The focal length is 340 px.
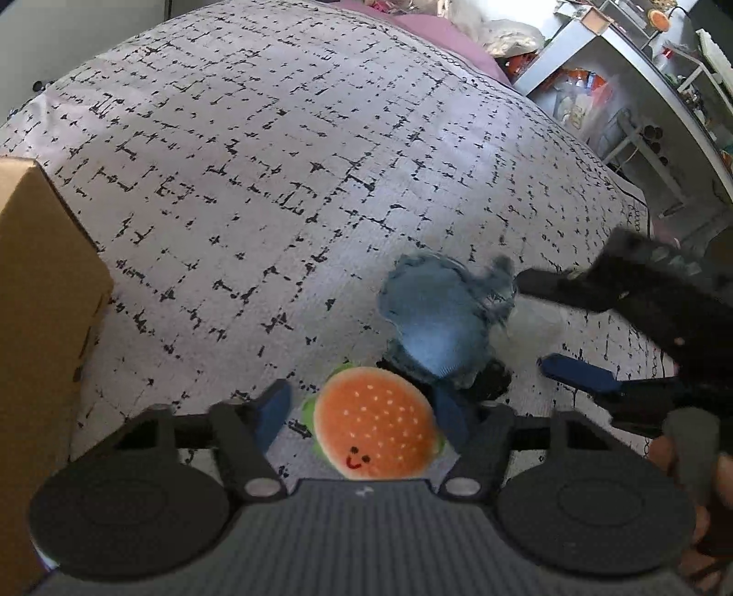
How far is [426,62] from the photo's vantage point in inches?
14.20

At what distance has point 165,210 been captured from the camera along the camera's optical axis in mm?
175

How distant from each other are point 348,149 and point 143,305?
176mm

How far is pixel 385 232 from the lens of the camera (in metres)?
0.205

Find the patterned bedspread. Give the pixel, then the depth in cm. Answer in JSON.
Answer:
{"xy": [275, 184], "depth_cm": 20.2}

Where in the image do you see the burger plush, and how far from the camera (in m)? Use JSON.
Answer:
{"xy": [378, 424], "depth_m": 0.125}

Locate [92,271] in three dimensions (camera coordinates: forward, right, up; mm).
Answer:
(112, -116, 15)

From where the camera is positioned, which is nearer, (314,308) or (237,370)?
(237,370)

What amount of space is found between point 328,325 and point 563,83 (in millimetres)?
898

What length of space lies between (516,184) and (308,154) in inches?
7.43

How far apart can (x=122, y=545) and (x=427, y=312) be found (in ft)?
0.475

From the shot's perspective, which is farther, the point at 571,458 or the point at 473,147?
the point at 473,147

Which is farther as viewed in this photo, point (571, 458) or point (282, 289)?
point (282, 289)

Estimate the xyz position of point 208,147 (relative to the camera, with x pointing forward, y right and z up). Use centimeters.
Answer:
(20.1, -10.7, 11.0)

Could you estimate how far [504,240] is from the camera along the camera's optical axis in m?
0.235

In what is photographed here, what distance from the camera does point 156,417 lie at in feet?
0.256

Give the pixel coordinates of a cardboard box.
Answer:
(41, 298)

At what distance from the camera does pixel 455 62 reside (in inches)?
15.36

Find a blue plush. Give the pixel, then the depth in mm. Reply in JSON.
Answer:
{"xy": [440, 321], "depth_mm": 153}

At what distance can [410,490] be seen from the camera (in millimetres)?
59

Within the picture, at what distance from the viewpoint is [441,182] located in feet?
0.804
